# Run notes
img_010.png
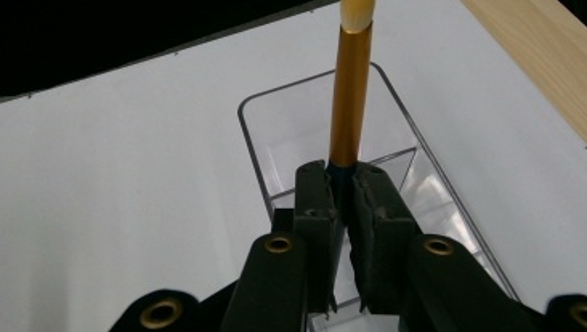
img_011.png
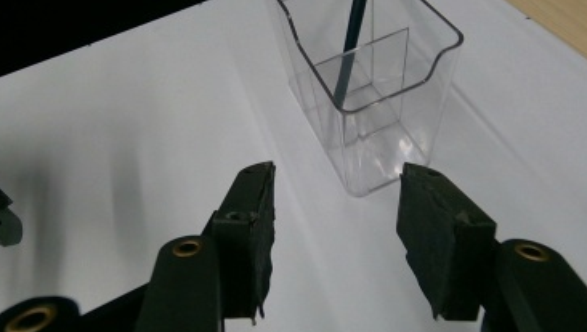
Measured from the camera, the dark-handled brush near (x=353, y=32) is 21.1 cm away.
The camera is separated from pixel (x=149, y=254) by 23.3 cm.
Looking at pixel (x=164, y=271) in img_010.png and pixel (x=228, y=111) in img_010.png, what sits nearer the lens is pixel (x=164, y=271) in img_010.png.
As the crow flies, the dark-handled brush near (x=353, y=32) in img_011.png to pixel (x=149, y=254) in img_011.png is 19.4 cm.
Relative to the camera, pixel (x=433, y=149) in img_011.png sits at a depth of 23.7 cm.
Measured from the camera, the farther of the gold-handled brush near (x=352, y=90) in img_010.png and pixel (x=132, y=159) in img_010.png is pixel (x=132, y=159) in img_010.png.
